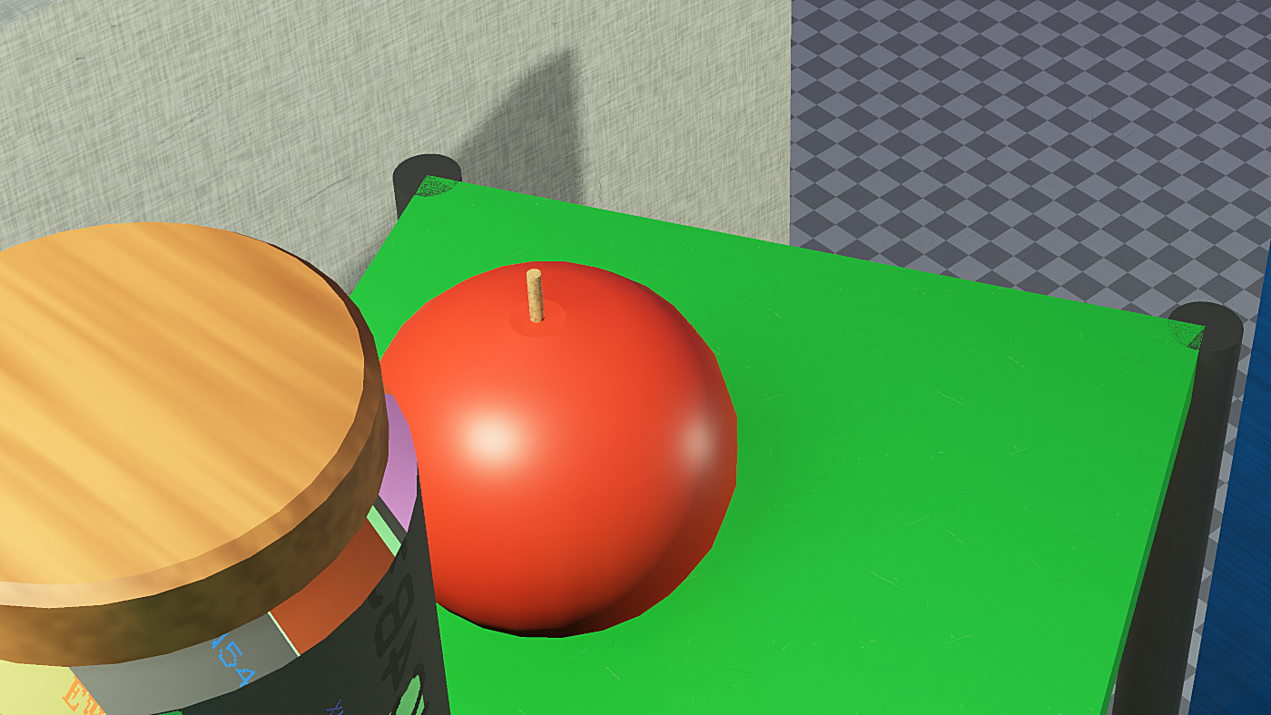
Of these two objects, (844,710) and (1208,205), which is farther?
(1208,205)

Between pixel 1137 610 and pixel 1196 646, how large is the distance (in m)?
1.864

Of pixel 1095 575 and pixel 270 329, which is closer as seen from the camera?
pixel 270 329

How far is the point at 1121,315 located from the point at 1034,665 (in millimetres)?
98

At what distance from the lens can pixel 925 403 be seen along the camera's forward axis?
51.5 centimetres

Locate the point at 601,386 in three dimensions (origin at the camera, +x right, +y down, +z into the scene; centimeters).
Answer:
(-0.6, 0.5, 43.5)

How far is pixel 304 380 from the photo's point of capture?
0.337 meters

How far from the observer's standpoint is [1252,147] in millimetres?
2931

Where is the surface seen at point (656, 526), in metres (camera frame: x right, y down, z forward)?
(0.004, 0.029, 0.439)

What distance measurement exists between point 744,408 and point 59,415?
0.679 feet

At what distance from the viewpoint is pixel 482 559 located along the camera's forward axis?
1.434 ft

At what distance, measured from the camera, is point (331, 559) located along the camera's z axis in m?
0.330

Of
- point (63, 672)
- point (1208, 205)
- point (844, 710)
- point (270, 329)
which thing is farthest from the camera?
point (1208, 205)

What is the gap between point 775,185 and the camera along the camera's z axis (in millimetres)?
1334

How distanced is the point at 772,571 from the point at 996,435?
0.058 meters

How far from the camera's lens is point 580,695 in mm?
463

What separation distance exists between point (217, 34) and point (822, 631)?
0.613 m

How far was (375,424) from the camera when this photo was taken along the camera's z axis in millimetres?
335

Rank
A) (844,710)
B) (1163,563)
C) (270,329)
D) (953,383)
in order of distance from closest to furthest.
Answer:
(270,329) → (844,710) → (953,383) → (1163,563)

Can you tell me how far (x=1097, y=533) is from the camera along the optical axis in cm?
48.8

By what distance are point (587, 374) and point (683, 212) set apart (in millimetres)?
860

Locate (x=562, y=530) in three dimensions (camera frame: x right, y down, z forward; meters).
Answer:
(-0.012, 0.029, 0.433)
